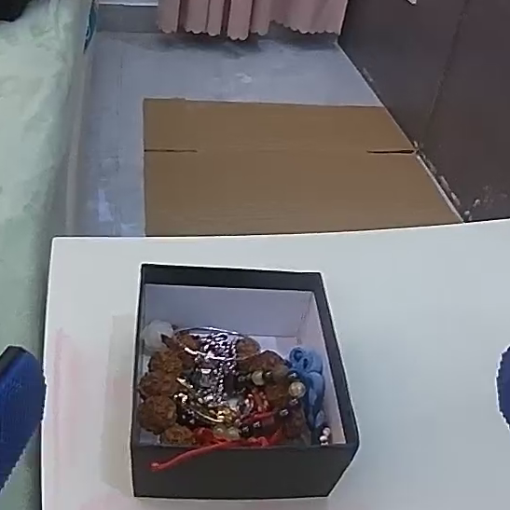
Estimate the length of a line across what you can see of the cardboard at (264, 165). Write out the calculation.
Real span ≈ 68.2 cm
Opposite edges: (144, 167), (422, 164)
Span in pixels = √((422 - 144)² + (167 - 164)²) = 278 px
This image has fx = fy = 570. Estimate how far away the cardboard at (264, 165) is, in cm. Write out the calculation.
Distance = focal length × real span / span in pixels = 570 × 68.2 / 278 = 139.8 cm
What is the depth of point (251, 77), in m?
1.679
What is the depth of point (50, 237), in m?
0.446
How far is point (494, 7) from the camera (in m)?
1.122
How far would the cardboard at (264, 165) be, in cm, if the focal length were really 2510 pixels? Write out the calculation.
Distance = focal length × real span / span in pixels = 2510 × 68.2 / 278 = 615.8 cm
